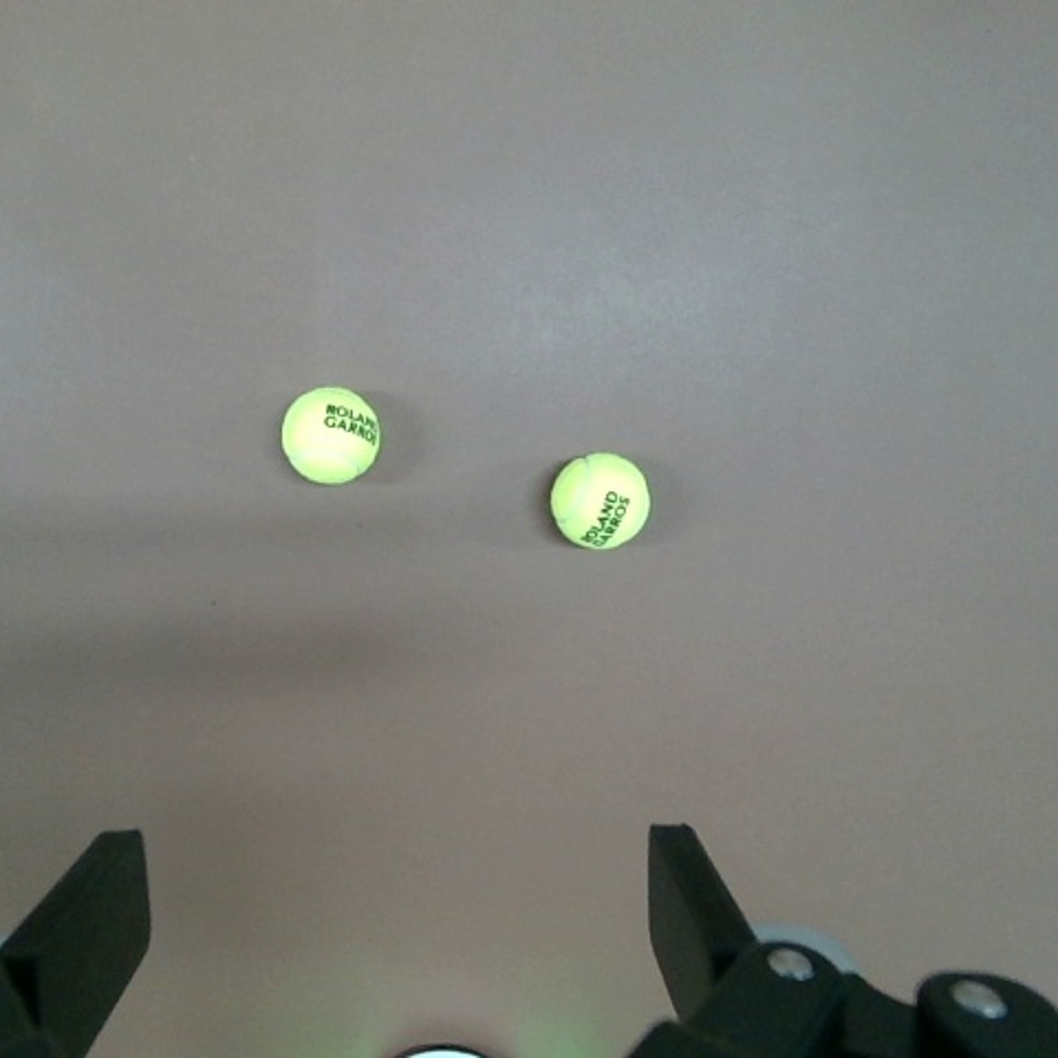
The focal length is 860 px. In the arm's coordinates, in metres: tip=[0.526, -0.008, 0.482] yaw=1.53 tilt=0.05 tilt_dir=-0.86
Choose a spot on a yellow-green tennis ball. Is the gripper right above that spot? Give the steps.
Yellow-green tennis ball: at (329, 424)
Where the gripper would land: (459, 512)
Offset right in the picture ≈ -0.084 m
Offset up in the picture ≈ 0.070 m
Picture right, in the arm's axes = (cos(yaw), sin(yaw)) = (cos(1.53), sin(1.53)) = (0.041, 0.999)
Picture up, in the arm's axes = (-sin(yaw), cos(yaw)) = (-0.999, 0.041)
Move = offset right × picture right + offset up × picture up = -0.084 × (0.041, 0.999) + 0.070 × (-0.999, 0.041) = (-0.073, -0.081) m
Goal = tip + move = (0.526, -0.008) + (-0.073, -0.081) = (0.453, -0.089) m
Distance to move = √((-0.073)² + (-0.081)²) = 0.109 m
Lined up (within 0.02 m)? 0.109 ≥ 0.02, so no
